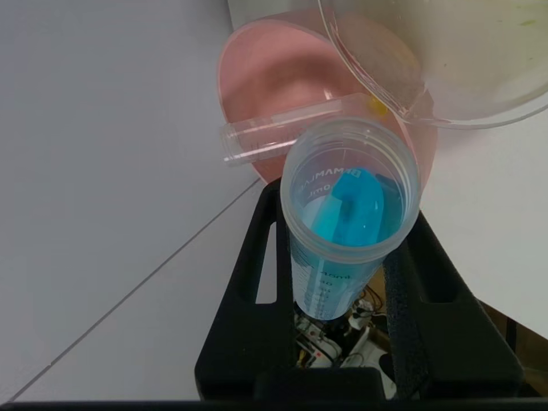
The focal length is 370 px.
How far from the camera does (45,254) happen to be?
0.954 feet

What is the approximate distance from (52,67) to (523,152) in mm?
291

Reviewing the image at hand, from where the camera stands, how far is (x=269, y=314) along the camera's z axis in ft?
0.254

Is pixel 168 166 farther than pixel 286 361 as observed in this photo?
Yes

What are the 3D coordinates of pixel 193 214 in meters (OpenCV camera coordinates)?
(-0.084, 0.009, 0.397)

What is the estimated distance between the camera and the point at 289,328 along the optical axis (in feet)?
0.245

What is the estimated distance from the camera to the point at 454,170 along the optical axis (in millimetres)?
257

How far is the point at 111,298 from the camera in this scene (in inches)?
14.30

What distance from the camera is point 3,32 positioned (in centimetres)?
20.7

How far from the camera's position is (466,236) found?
0.291m

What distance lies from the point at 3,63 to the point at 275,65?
0.158 meters

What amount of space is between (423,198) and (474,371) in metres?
0.255

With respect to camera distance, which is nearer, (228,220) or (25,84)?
(25,84)

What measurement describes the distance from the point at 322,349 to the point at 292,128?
2648 millimetres

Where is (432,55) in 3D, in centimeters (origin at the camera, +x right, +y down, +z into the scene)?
(9.7, -9.2, 21.5)

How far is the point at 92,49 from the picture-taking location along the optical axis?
24.4cm

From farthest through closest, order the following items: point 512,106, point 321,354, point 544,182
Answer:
point 321,354 > point 544,182 > point 512,106

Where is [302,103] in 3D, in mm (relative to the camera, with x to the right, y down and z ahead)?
(23, -79, 282)

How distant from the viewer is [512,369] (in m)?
0.061

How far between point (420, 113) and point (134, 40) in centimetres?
21.8

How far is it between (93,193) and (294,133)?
0.165 m

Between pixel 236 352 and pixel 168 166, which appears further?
pixel 168 166

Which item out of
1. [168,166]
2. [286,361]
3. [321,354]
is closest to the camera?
[286,361]
